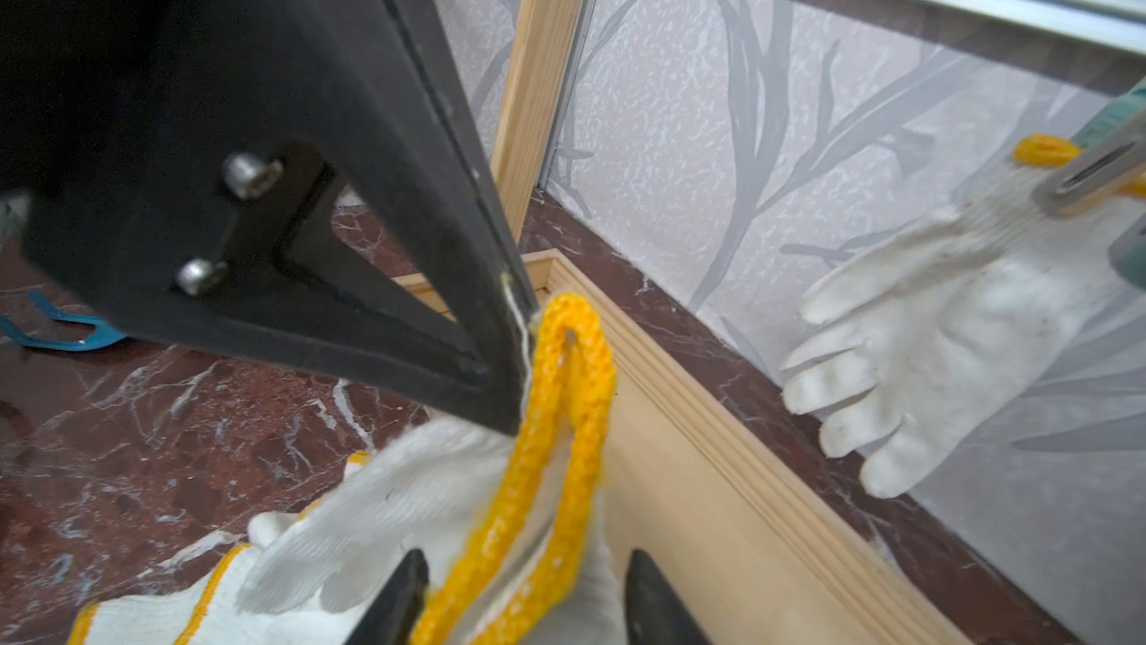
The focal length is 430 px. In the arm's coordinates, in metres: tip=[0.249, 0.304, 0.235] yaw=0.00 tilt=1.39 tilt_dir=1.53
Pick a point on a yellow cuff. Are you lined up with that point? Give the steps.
Yellow cuff: at (560, 432)
Where the gripper would land if it went straight down: (525, 567)
Error right in the image ~ -0.003 m
Error up in the image ~ 0.002 m
Image right, in the arm's axes = (cos(yaw), sin(yaw)) = (cos(0.00), sin(0.00)) = (1.000, 0.000)
Image up, in the arm's axes = (-sin(yaw), cos(yaw)) = (0.000, 1.000)
Move = error right * image right + error up * image up = -0.003 * (1.000, 0.000) + 0.002 * (0.000, 1.000) = (-0.003, 0.002) m
Target = tip + move = (0.249, 0.304) + (-0.003, 0.002) = (0.246, 0.306) m
Distance to move = sqrt((-0.003)**2 + 0.002**2) = 0.004 m
Lined up (within 0.02 m)? 0.004 < 0.02, so yes
